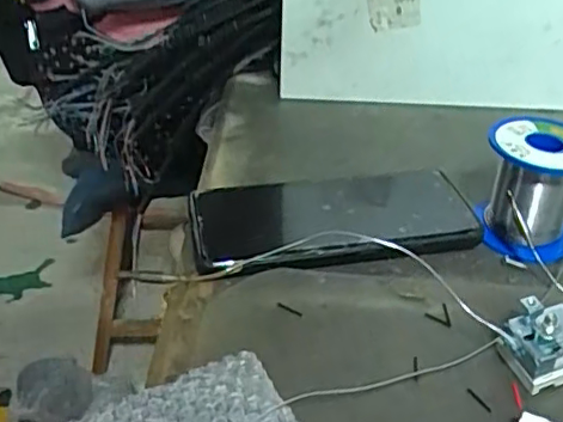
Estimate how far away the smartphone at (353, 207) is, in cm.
39.6
